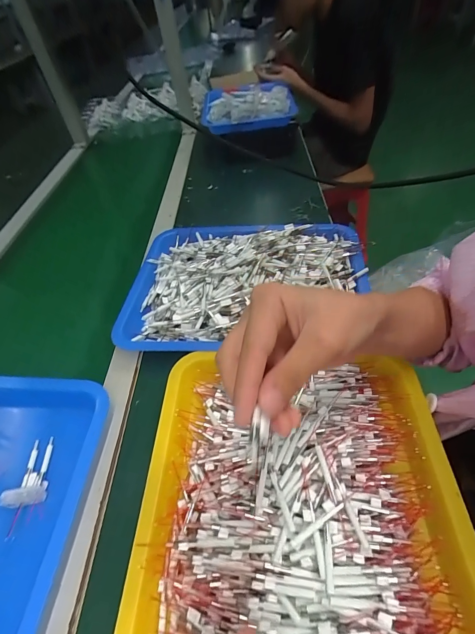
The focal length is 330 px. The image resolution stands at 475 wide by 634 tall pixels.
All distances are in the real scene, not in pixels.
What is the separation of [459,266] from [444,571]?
241mm

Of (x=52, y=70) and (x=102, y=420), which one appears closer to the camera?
(x=102, y=420)

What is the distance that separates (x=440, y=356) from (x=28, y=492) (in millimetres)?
423

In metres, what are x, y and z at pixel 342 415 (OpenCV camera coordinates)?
(0.103, 0.096, 0.322)

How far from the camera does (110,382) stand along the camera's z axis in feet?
1.373

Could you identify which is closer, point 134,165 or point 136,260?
point 134,165

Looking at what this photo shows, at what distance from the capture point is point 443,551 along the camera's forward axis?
0.814ft

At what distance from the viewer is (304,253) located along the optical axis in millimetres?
462

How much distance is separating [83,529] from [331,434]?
9.74 inches

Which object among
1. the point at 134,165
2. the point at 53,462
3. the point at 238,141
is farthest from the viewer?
the point at 134,165

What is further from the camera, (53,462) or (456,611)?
(53,462)

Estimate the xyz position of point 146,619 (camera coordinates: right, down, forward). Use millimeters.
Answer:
(-66, 219, 239)

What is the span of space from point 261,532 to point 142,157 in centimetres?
124.1

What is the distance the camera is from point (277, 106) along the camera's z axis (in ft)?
2.462

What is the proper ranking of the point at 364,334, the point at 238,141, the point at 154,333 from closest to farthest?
the point at 364,334 → the point at 154,333 → the point at 238,141

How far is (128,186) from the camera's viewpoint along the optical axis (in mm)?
1232

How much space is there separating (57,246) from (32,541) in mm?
1204

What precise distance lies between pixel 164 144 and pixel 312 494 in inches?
47.69

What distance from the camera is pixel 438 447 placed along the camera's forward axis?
0.969ft

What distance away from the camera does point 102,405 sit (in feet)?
1.210

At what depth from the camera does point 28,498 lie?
31.3cm

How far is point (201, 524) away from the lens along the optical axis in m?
0.270

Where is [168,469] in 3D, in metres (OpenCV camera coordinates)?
(-0.065, 0.142, 0.307)
